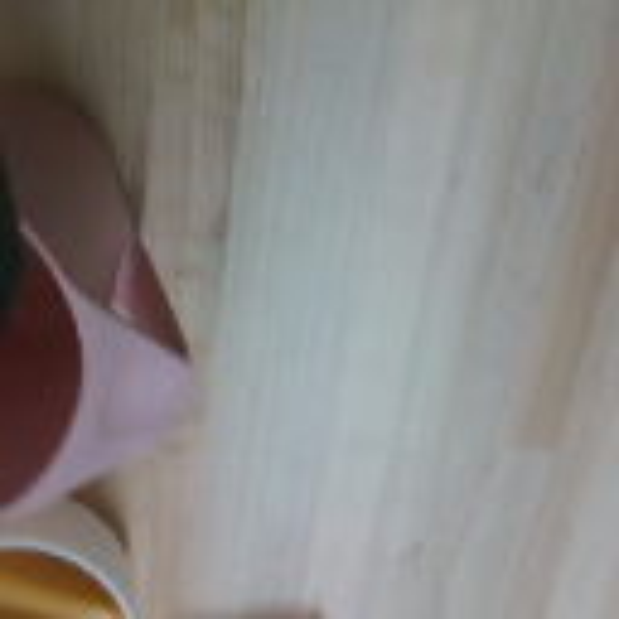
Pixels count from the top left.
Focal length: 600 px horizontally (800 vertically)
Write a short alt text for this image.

Pink and pale containers at the edge of a light wooden surface

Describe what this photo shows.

A pale wooden surface made of joined strips fills most of the view and is mostly empty. At the left edge is part of a pink container with a dark red inside, and below it is part of a pale round container with something orange-yellow in it. The picture is blurry, and a dark shape cuts in at the left edge.

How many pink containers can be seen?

One

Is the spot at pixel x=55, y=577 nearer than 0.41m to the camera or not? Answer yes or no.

Yes

